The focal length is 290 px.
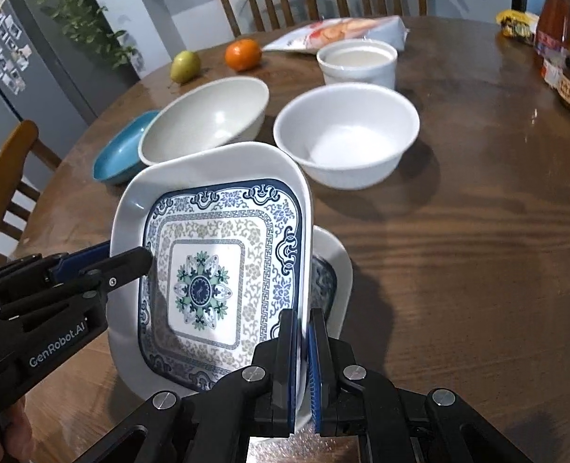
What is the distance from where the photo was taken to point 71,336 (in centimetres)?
8.3

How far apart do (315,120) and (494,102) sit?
225mm

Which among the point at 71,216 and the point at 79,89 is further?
the point at 79,89

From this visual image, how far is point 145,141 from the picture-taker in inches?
10.46

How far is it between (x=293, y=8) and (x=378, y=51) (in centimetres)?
112.2

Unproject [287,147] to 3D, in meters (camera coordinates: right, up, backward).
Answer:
(0.001, 0.066, -0.220)

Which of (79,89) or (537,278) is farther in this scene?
(79,89)

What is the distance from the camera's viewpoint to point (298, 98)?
0.240 meters

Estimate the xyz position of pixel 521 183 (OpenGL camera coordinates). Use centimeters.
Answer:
(20.6, 4.5, -18.9)

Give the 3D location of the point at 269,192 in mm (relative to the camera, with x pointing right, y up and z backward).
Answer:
(-8, 20, -151)

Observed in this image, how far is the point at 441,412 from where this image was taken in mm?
55

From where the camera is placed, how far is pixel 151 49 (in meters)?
1.109

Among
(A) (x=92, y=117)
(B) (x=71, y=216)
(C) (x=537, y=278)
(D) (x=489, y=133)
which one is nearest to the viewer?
(C) (x=537, y=278)

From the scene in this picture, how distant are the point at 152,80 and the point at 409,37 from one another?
1.819ft

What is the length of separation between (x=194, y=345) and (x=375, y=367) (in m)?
0.106

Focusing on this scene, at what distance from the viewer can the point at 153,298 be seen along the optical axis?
168mm

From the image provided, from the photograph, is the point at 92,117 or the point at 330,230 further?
the point at 92,117

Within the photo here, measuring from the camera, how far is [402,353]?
0.153m

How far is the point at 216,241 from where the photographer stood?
15.8 centimetres

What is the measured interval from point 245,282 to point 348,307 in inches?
2.90

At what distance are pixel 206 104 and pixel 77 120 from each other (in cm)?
110.8

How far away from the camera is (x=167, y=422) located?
0.183 feet

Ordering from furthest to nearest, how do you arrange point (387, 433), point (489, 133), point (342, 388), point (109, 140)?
point (109, 140) → point (489, 133) → point (342, 388) → point (387, 433)
